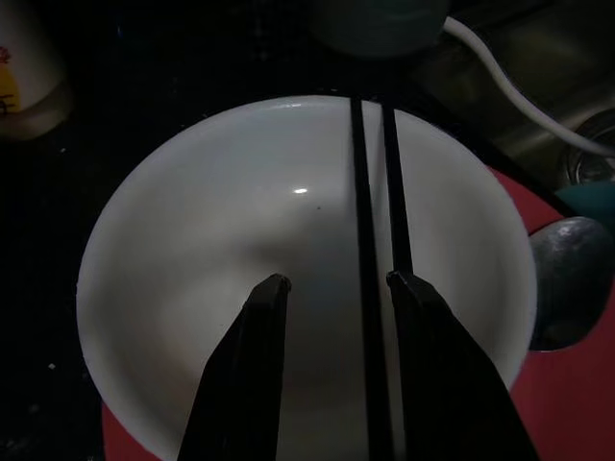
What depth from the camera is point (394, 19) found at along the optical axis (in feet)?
0.863

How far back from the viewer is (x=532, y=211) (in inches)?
7.29

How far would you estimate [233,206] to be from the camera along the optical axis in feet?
0.594

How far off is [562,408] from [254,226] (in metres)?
0.145

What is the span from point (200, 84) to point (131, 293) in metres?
0.190

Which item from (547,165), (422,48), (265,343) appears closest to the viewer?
(265,343)

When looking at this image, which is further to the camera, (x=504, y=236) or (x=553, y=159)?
(x=553, y=159)

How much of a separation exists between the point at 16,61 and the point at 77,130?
4.9 centimetres

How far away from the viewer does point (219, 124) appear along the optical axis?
0.177 metres

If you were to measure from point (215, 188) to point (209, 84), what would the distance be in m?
0.136

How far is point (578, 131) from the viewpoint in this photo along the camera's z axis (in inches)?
17.52

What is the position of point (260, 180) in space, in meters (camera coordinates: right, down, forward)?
(-0.025, -0.022, 0.185)

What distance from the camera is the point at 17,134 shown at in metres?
0.243

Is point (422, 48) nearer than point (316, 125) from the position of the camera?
No

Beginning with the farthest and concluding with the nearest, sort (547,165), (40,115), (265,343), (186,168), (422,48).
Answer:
(547,165)
(422,48)
(40,115)
(186,168)
(265,343)

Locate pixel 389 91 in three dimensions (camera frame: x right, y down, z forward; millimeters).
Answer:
(53, -94, 270)

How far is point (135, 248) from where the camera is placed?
14.7 centimetres

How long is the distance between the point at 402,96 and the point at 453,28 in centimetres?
11.4

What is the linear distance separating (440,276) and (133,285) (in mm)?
117

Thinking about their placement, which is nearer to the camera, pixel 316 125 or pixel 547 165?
pixel 316 125

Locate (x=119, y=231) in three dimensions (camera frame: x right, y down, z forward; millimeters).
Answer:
(-73, 2, 145)

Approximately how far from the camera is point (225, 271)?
0.171 metres

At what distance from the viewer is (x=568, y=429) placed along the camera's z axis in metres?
0.140
